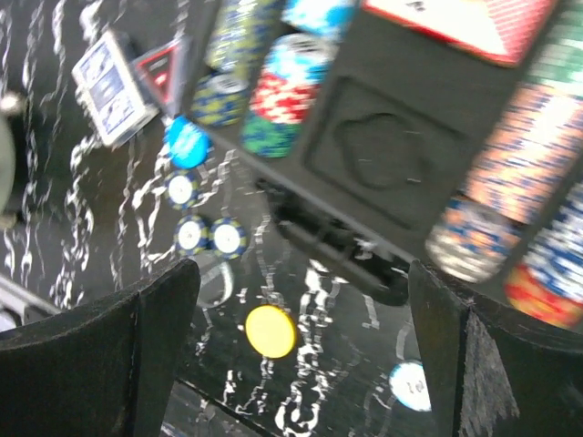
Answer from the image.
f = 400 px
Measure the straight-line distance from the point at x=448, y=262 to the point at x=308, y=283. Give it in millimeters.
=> About 150 millimeters.
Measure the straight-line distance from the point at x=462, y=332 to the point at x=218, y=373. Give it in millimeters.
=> About 377 millimeters.
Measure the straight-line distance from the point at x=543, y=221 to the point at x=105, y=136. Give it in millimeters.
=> About 404 millimeters.
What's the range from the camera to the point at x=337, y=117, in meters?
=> About 0.271 meters.
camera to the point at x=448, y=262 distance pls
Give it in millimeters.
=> About 226 millimeters.
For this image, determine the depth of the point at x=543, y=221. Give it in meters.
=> About 0.209 meters.
